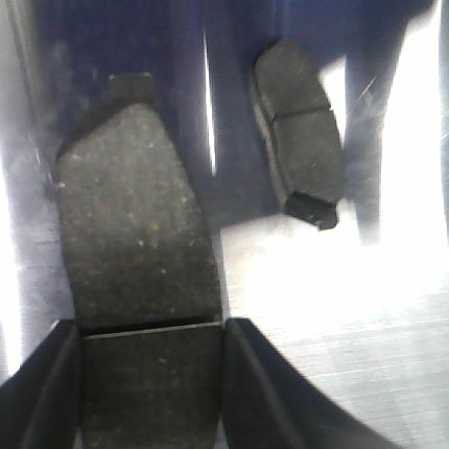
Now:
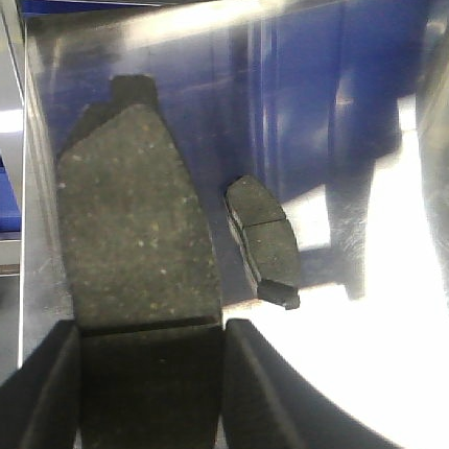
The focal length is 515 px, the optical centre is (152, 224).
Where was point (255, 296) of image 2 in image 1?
[281, 209]
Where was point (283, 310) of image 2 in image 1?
[316, 230]
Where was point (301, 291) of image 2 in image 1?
[340, 205]
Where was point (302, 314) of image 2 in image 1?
[341, 234]
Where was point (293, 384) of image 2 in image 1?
on the gripper
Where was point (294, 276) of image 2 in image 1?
[336, 188]
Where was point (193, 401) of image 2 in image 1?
moved
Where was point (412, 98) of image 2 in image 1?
out of view
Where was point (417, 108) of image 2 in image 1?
out of view
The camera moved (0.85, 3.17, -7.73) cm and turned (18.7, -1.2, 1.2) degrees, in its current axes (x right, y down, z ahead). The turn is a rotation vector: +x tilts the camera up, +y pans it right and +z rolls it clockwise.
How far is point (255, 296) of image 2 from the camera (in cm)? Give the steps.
Same point in image 1: (281, 209)
Lens distortion: small
Without the rotation = (281, 209) rotated by (-18.7, 1.2, -1.2) degrees = (300, 379)
Parallax in y = 379 - 296 = 83 px
Pixels from centre = 379 - 224 = 155 px
Depth = (focal length * move down - pixels from centre * move ahead) / parallax = (515 * 3.17 - 155 * (-7.73)) / 83 = (1632.55 - (-1198.15)) / 83 = 2830.7 / 83 = 34.1 cm
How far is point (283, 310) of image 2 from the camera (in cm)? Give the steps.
Same point in image 1: (316, 230)
Lens distortion: small
Without the rotation = (316, 230) rotated by (-18.7, 1.2, -1.2) degrees = (340, 402)
Parallax in y = 402 - 310 = 92 px
Pixels from centre = 402 - 224 = 178 px
Depth = (focal length * move down - pixels from centre * move ahead) / parallax = (515 * 3.17 - 178 * (-7.73)) / 92 = (1632.55 - (-1375.94)) / 92 = 3008.49 / 92 = 32.7 cm
